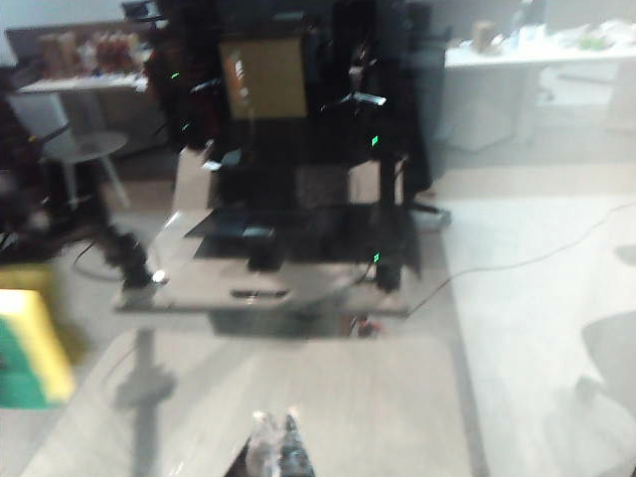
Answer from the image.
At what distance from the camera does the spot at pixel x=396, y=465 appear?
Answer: 72.3 cm
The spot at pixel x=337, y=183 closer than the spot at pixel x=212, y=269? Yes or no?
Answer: no
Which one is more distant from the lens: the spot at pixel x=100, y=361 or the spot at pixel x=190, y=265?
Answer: the spot at pixel x=190, y=265
